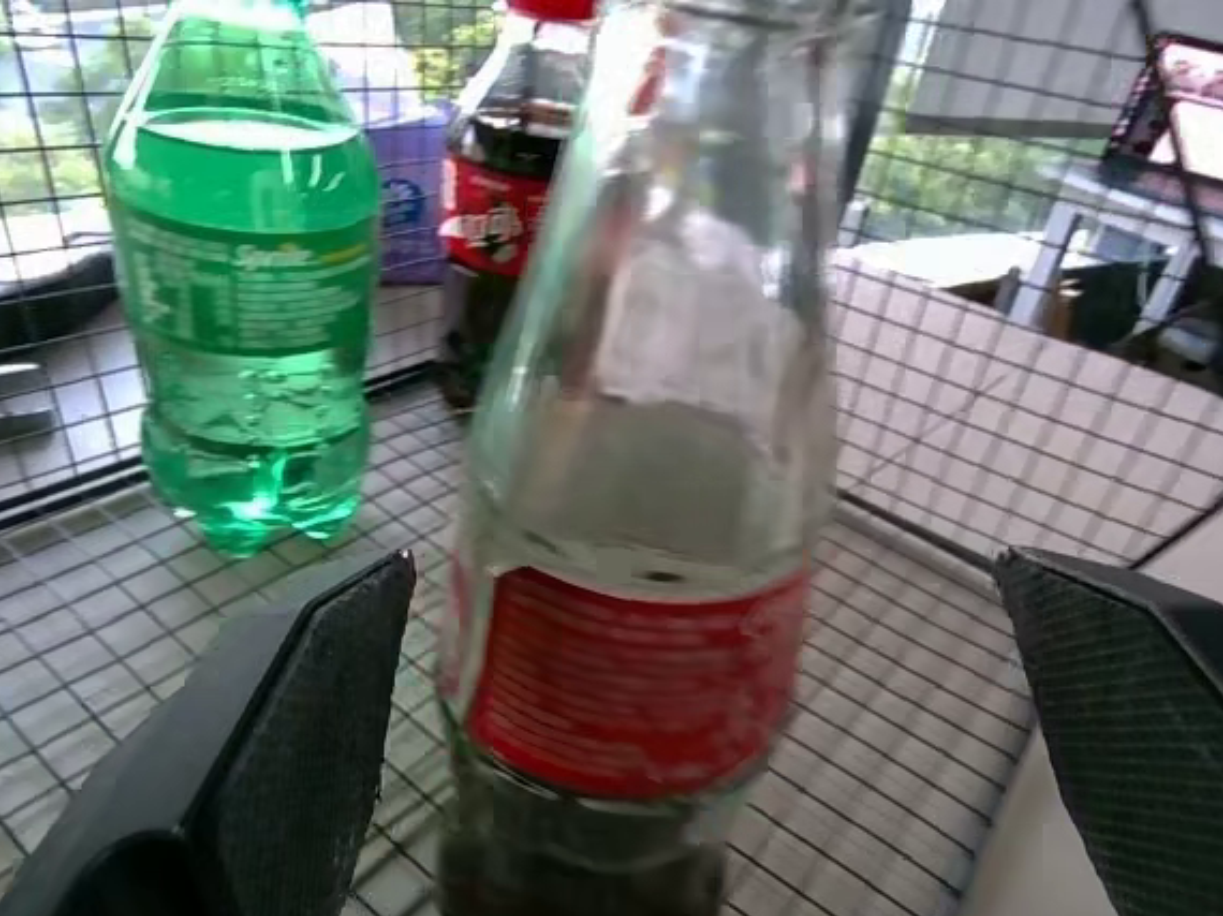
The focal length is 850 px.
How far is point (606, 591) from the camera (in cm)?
9.8
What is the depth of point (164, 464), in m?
0.229
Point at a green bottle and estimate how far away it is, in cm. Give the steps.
Location: (241, 279)
Edge pixels: (120, 292), (377, 253)
Apparent size = √((377 - 120)² + (292 - 253)²) = 260 px
True size ≈ 6.2 cm
Distance = focal length · true size / apparent size = 850 · 6.2 / 260 = 20.3 cm
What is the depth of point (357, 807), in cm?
8.2
